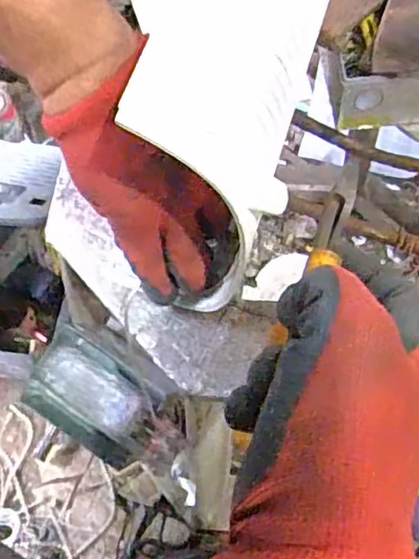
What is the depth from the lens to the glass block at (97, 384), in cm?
46.6
